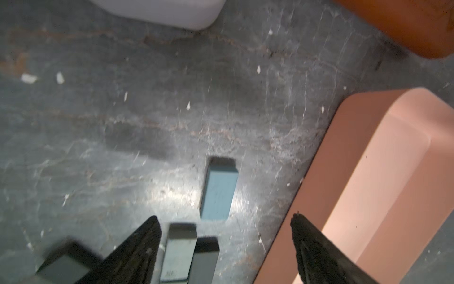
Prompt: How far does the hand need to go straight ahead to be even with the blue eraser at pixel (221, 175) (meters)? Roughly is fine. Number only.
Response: 0.04

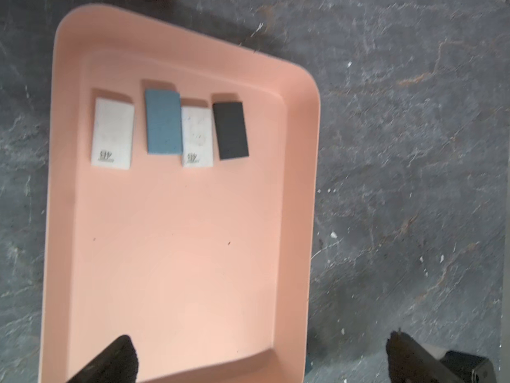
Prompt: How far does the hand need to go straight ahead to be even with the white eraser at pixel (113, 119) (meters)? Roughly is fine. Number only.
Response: 0.13

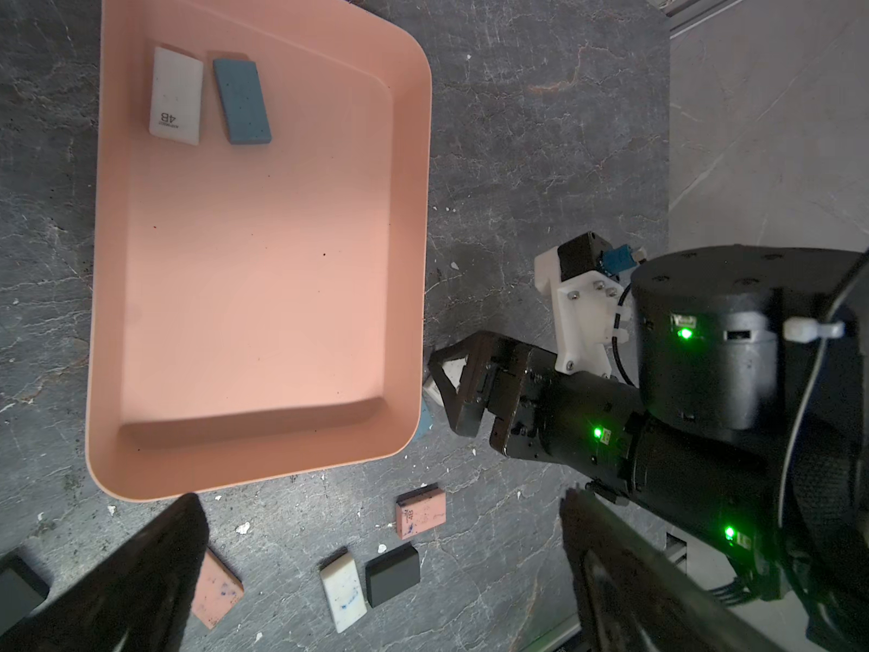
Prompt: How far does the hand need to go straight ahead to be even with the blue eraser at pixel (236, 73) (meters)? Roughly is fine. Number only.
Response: 0.19

